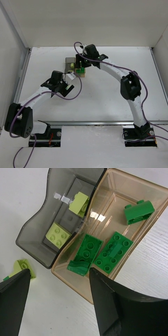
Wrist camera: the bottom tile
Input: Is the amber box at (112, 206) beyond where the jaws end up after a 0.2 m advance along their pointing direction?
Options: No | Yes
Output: No
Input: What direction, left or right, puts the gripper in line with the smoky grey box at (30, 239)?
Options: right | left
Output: left
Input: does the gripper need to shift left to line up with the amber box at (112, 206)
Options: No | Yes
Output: No
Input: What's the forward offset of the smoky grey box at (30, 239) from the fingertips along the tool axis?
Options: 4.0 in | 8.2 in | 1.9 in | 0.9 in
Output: 4.0 in
